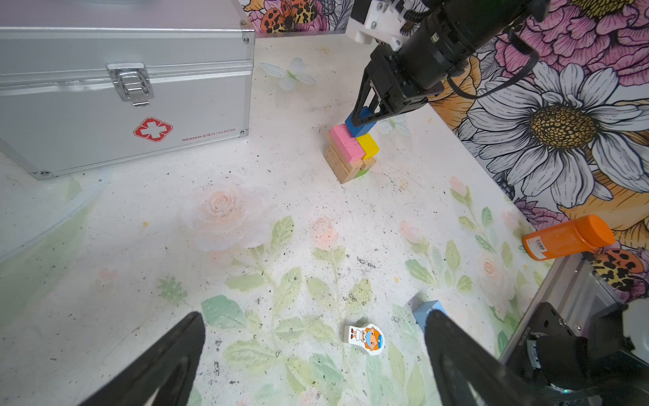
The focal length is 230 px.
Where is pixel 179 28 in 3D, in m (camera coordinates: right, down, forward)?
(-0.127, -0.144, 0.211)

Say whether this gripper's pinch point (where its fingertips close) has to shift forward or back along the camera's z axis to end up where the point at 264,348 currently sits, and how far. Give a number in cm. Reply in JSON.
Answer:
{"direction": "forward", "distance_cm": 16.4}

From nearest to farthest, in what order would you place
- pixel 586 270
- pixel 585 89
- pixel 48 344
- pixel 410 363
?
1. pixel 48 344
2. pixel 410 363
3. pixel 585 89
4. pixel 586 270

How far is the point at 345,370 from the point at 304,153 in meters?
0.299

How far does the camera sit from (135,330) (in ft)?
0.762

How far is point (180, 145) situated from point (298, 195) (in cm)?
18.0

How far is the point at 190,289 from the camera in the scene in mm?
262

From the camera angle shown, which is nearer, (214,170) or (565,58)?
(214,170)

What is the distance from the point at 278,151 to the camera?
0.384 metres

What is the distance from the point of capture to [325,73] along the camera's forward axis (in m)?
0.519

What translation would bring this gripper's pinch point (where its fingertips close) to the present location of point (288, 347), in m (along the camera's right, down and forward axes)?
(-0.032, 0.115, 0.172)

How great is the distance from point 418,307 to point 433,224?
14.8 cm

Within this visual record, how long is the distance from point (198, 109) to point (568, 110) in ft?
2.243

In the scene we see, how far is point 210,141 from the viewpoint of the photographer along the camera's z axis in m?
0.348

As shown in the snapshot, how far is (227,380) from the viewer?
0.237 m

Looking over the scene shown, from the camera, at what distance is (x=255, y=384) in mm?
243

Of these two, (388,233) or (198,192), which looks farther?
(388,233)

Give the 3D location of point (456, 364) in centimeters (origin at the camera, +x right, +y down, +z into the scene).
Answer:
(4.7, 5.3, 7.7)

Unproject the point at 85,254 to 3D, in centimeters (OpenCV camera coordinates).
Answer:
(-25.0, 6.0, 24.7)

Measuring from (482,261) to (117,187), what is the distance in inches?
22.81

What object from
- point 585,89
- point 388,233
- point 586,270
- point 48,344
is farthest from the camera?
point 586,270

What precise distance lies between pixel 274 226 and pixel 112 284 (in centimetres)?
18.4

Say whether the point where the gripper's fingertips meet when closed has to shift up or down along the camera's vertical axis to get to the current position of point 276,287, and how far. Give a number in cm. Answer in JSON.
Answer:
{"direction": "down", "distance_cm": 5.9}

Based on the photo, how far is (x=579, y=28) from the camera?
0.416m

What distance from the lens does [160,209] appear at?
28.9 centimetres

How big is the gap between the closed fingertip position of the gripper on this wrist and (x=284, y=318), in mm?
208

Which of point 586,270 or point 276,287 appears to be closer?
point 276,287
